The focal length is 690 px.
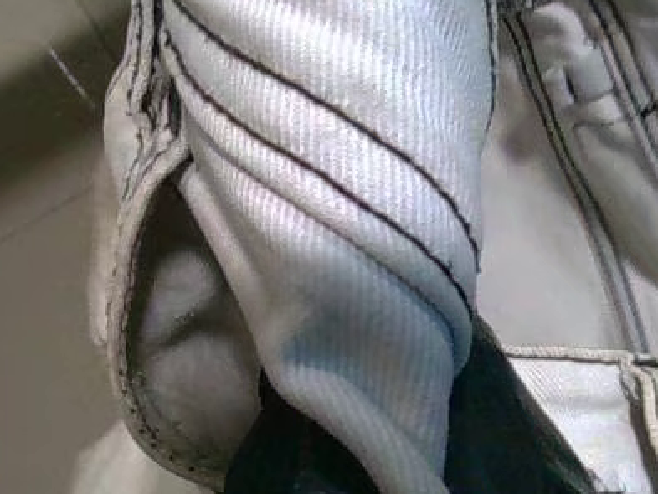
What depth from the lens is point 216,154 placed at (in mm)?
71

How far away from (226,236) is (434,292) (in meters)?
0.024

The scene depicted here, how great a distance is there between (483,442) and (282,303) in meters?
0.022

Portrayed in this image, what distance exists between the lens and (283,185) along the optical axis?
6.3cm

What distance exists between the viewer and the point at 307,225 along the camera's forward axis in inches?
2.40

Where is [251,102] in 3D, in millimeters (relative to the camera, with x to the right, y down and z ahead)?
(-8, -14, 67)

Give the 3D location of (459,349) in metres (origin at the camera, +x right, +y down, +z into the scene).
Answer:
(0.012, 0.010, 0.062)

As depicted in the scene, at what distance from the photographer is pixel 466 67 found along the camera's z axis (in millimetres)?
70

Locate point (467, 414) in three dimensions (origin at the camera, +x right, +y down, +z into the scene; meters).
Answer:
(0.013, 0.015, 0.061)

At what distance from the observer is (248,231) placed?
0.220ft

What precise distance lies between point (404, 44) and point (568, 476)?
41mm

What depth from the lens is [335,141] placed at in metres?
0.061

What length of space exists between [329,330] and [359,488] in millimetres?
14

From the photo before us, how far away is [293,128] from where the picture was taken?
6.3cm

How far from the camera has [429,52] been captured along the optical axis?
63 millimetres

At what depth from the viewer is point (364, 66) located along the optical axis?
2.42 inches
